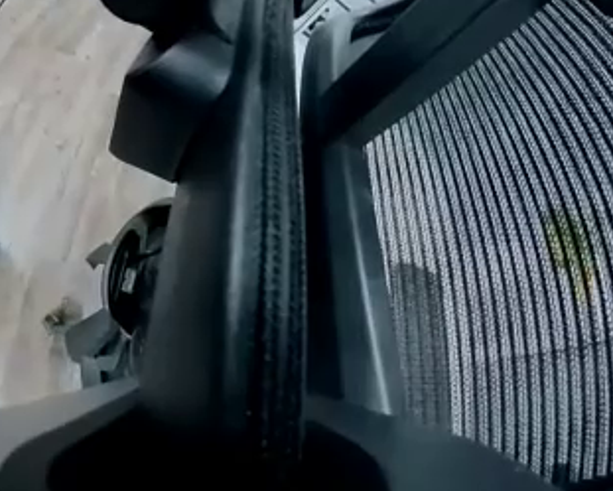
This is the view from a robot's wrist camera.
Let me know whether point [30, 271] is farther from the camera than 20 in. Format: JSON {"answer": true}
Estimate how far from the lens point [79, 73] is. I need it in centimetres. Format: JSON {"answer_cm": 90.0}
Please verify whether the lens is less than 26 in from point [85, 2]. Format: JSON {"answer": false}
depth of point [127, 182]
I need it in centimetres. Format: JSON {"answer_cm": 96.7}
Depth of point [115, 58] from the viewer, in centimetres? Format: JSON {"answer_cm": 104.6}
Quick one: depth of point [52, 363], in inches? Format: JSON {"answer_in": 24.9}
